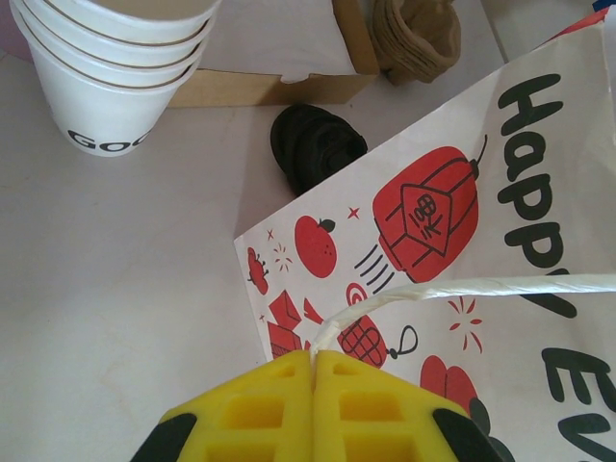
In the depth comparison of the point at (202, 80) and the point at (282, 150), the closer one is the point at (202, 80).
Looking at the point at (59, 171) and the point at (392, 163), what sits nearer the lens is the point at (392, 163).
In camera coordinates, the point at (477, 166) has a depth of one hundred thirty-five millimetres.
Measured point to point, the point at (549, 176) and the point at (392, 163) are sixty-five millimetres apart.
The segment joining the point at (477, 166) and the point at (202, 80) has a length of two hundred twenty-one millimetres.
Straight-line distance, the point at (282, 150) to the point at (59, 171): one hundred seventy-five millimetres.
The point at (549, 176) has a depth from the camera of one hundred fourteen millimetres.
